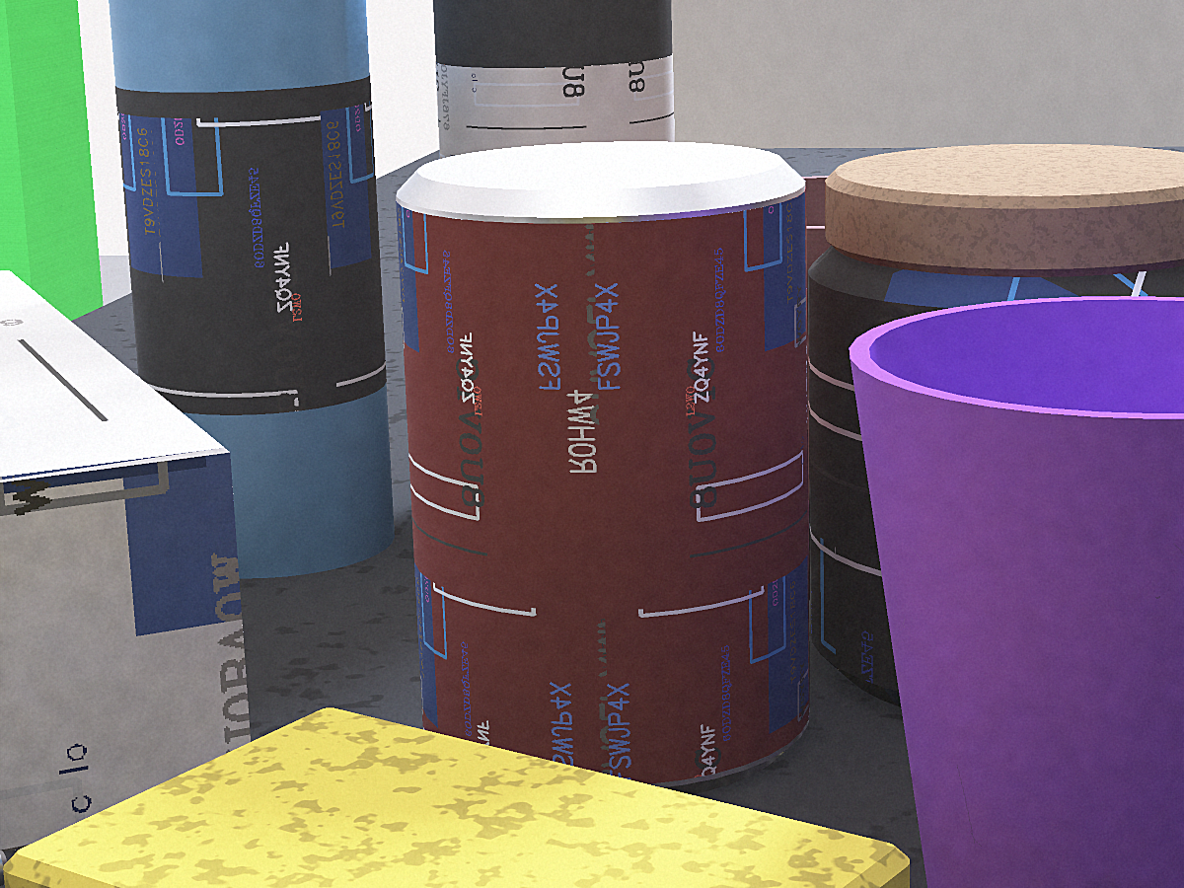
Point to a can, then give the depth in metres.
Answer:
[611, 454], 0.390 metres

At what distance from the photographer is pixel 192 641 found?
40.3 centimetres

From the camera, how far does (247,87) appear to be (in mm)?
518

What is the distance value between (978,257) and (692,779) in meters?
0.108

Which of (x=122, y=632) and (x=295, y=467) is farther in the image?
(x=295, y=467)

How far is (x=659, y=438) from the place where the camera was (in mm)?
391

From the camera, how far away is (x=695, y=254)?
38.5 cm

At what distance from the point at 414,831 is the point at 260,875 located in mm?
23

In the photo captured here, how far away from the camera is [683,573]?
0.398 metres

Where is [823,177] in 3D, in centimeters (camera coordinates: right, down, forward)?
(5.8, -6.7, 57.4)

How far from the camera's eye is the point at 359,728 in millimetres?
351

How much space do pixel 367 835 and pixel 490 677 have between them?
0.319ft

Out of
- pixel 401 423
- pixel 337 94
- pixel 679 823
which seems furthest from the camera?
pixel 401 423

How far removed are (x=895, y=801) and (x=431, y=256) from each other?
4.97 inches

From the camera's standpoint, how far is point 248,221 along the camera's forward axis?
0.526 meters

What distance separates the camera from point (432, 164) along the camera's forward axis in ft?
1.384

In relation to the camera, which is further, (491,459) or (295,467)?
(295,467)

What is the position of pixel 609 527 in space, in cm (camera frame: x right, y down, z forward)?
(0.3, 1.4, 39.3)
